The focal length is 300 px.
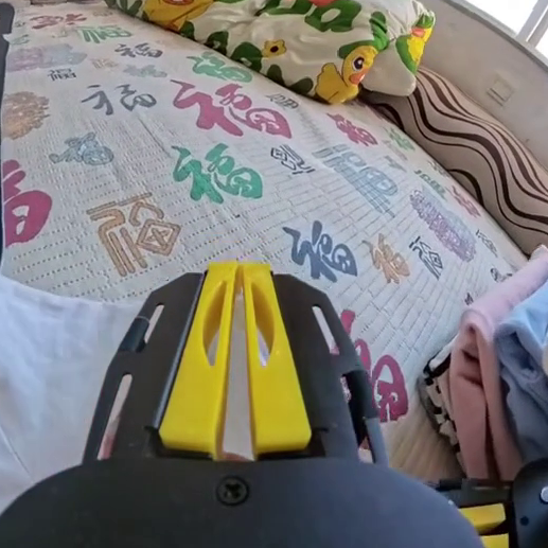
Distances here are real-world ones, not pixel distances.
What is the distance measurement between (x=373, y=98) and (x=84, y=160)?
102.7 cm

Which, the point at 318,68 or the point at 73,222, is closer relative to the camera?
the point at 73,222

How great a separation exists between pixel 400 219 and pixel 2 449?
0.593 meters

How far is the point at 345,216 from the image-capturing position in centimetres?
43.2

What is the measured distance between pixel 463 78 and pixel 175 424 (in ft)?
5.179

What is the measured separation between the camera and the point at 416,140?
0.929 m

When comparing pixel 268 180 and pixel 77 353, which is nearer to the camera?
pixel 77 353

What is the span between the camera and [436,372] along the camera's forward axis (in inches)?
10.66

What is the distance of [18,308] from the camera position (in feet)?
0.616

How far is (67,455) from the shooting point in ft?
0.503

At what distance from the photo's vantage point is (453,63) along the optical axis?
1.016 metres

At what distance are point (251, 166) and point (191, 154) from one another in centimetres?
8.9

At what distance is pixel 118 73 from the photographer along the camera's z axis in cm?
46.5

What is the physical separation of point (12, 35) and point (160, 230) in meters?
0.881

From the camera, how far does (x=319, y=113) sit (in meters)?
0.679

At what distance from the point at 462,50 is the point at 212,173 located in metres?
1.422

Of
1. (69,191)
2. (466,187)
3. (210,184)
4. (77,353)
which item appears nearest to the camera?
(77,353)

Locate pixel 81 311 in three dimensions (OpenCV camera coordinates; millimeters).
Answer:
(-159, 33, 214)

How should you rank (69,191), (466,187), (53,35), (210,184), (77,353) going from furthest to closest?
(466,187), (53,35), (210,184), (69,191), (77,353)

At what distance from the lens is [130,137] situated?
0.358 m

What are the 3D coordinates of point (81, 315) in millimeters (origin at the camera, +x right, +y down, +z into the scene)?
(-158, 36, 212)

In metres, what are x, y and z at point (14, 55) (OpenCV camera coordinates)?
(-0.590, -0.505, 0.395)

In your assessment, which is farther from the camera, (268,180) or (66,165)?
(268,180)
